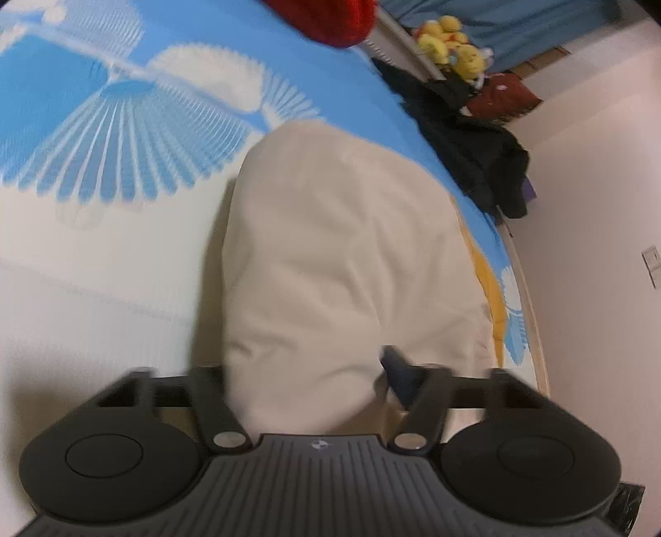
Estimate the distance from the camera to point x=460, y=383. (in centimetres) Round it.
About 9 cm
Is point x=254, y=95 in excess of 14 cm from the lens?
Yes
What's the z-distance of point x=162, y=346 from the camera? (in centimetres) Round it.
About 13 cm
For my depth test, please say which of point x=498, y=83 and point x=178, y=268 is the farther object.
Point x=498, y=83
At what distance from the camera does point x=158, y=183 appear? (in centimetres) Round it.
About 16 cm
Where along the depth axis is point x=163, y=285, counting from the camera? (in centimetres) Round it.
About 14 cm
